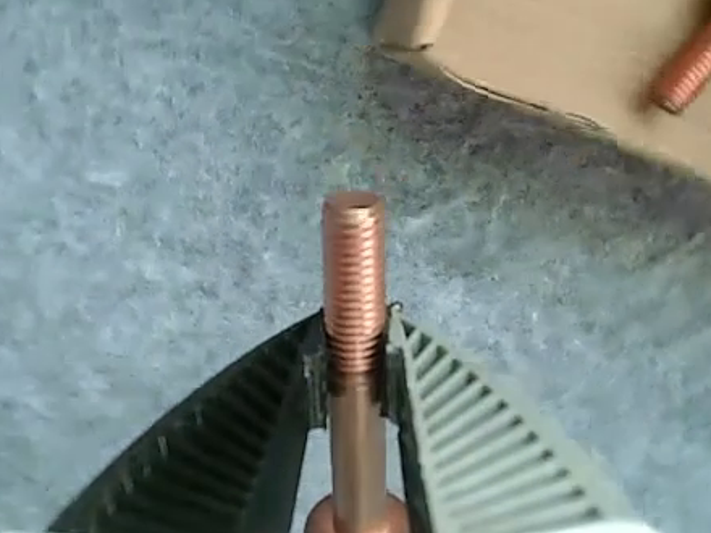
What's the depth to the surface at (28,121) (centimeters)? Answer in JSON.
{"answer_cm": 17.4}

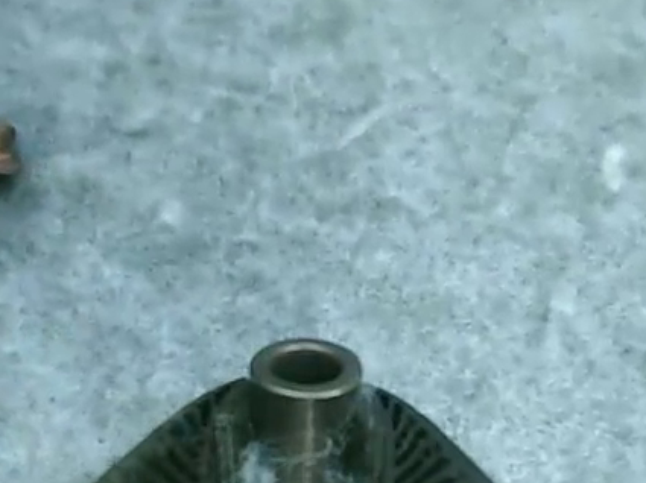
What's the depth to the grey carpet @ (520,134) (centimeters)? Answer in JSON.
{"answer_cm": 14.4}

